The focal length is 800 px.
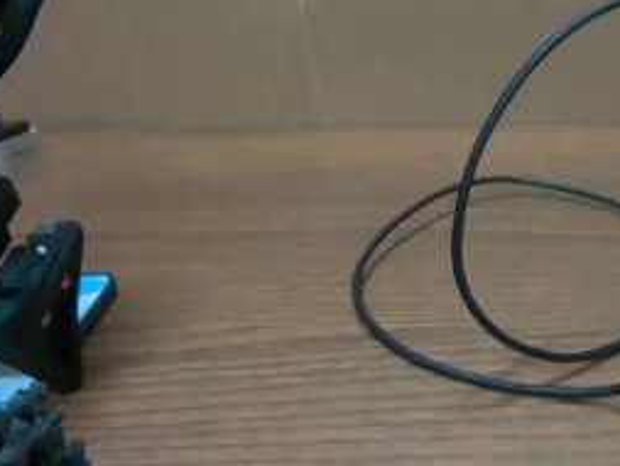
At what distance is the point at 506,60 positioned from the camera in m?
0.576

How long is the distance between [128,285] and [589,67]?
0.349 meters

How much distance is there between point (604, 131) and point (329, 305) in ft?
0.885

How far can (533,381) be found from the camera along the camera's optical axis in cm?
36.2

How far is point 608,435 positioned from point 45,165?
483 millimetres

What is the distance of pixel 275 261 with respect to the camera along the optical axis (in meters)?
0.487

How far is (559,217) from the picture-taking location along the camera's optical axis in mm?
477

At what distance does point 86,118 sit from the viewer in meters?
0.702

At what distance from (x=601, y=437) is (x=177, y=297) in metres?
0.246

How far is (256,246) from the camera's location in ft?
1.664

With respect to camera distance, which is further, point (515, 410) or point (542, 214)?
point (542, 214)

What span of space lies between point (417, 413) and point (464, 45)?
317 mm

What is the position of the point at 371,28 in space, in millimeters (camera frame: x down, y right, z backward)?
(-153, 46, -592)

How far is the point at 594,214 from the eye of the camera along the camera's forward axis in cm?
47.4

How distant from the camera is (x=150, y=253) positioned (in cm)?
51.9

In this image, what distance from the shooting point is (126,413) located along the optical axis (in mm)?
397

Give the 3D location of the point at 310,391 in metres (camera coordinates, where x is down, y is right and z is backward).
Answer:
(0.073, 0.002, -0.387)

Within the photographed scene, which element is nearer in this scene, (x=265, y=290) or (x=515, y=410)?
(x=515, y=410)

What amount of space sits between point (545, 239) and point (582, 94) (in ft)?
0.563

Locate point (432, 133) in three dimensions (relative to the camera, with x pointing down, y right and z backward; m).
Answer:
(-0.076, 0.095, -0.608)

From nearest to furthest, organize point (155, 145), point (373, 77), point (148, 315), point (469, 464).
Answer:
point (469, 464), point (148, 315), point (373, 77), point (155, 145)

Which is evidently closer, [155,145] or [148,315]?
[148,315]

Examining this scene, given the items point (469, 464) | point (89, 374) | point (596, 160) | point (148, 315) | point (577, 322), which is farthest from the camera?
point (596, 160)
